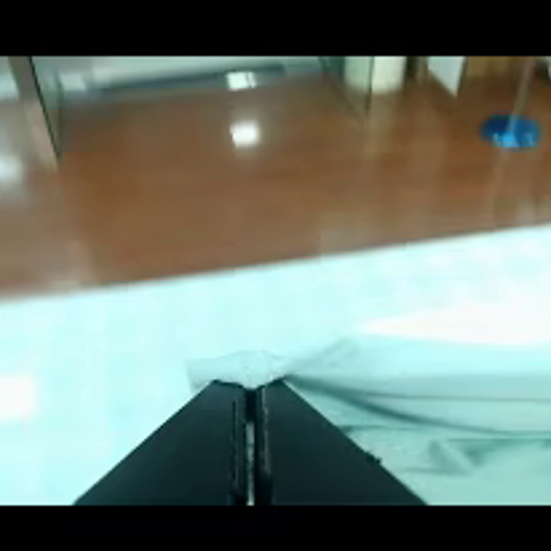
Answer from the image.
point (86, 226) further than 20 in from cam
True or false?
True
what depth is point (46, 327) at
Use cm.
91 cm
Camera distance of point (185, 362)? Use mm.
861 mm
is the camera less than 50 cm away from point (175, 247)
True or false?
False
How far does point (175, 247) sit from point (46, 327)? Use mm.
250 mm
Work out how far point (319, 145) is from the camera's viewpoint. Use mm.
1279 mm
